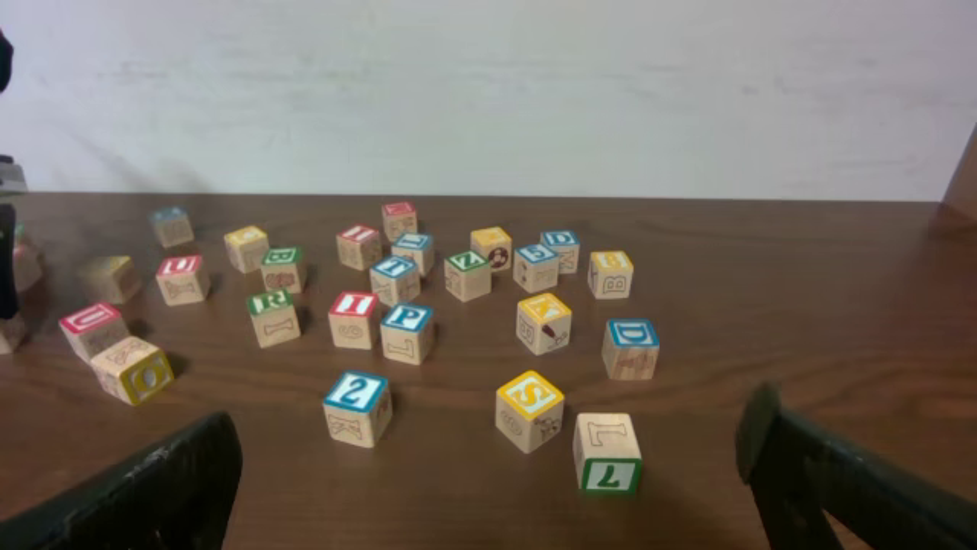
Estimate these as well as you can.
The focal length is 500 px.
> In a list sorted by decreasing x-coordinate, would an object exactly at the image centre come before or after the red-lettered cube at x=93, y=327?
Before.
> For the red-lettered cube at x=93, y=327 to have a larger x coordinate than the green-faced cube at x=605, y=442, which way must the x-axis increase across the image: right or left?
Left.
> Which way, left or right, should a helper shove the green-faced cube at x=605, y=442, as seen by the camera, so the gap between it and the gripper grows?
Right.
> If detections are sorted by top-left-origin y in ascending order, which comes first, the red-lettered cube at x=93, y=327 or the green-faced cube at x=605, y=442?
The red-lettered cube.
